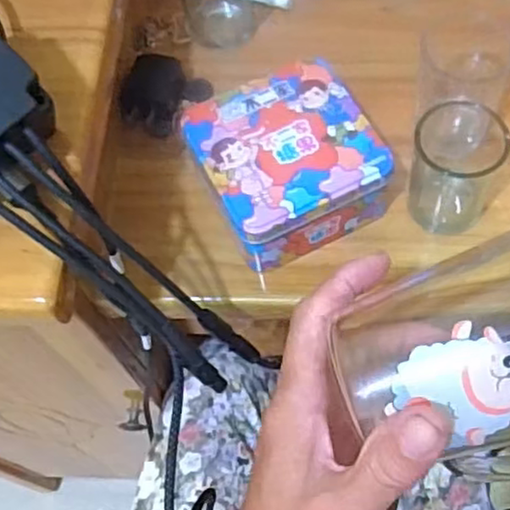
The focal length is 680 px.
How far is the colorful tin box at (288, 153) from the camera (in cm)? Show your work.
Endpoints: (254, 83), (334, 241)
Real span ≈ 11.0 cm
Apparent span = √((334 - 254)² + (241 - 83)²) = 177 px
Distance = focal length × real span / apparent span = 680 × 11.0 / 177 = 42.3 cm
